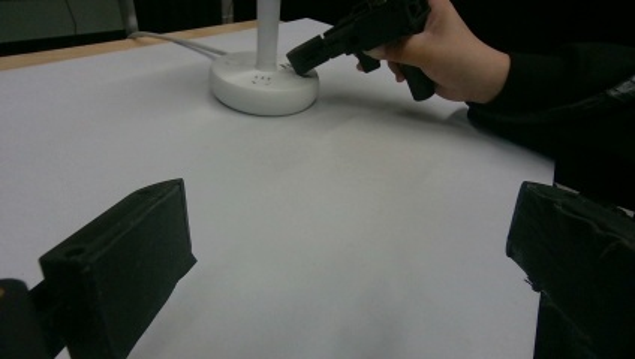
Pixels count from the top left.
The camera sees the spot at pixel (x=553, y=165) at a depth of 0.33 m.
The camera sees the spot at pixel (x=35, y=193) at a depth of 0.21 m.
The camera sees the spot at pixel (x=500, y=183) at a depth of 0.29 m.
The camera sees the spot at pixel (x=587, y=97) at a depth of 0.29 m.
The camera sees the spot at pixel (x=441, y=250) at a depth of 0.22 m.
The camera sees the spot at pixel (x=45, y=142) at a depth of 0.25 m.
